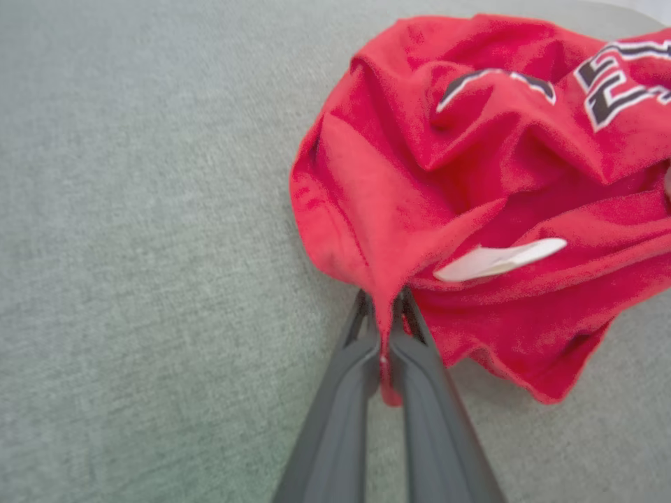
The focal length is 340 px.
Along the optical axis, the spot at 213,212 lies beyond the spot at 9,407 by 3.8cm.
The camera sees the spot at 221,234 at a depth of 13.3cm.
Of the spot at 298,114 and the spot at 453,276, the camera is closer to the spot at 453,276.
